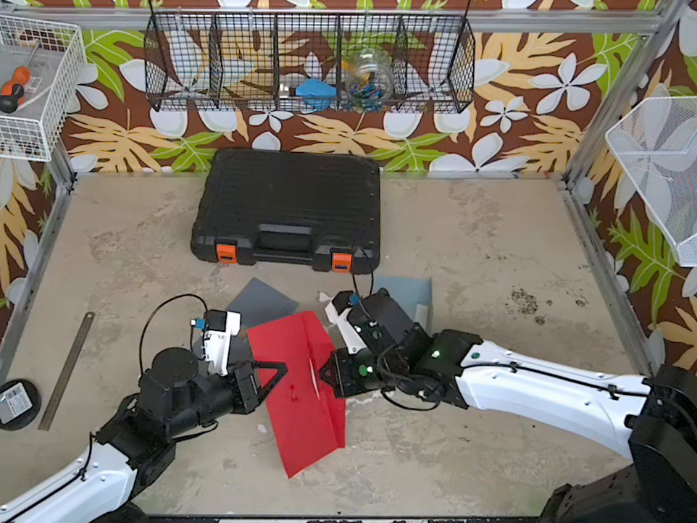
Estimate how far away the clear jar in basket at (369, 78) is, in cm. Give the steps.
True size ≈ 11.9 cm
Edges: (369, 45), (369, 111)
Size in pixels = 111 - 45 = 66 px
Focal length ≈ 530 px
Distance = focal length × true size / size in pixels = 530 × 11.9 / 66 = 95.6 cm
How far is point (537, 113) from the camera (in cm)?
114.4
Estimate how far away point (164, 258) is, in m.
1.089
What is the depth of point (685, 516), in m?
0.444
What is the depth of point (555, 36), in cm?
100.3
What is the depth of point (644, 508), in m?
0.474
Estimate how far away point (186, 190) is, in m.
1.207
